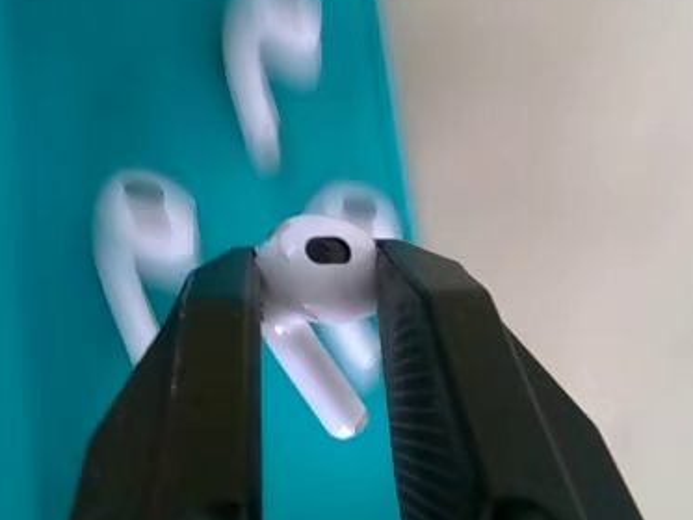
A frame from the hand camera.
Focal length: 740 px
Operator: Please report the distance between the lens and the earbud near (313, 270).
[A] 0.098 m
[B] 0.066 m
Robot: [A]
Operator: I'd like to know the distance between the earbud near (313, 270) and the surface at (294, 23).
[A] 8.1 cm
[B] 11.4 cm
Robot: [A]
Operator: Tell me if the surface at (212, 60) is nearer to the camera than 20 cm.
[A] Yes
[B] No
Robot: [A]
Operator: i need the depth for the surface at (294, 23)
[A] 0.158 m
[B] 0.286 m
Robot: [A]
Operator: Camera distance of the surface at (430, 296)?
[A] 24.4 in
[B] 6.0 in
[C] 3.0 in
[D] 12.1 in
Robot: [C]
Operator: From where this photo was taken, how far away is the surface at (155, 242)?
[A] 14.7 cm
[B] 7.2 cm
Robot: [A]
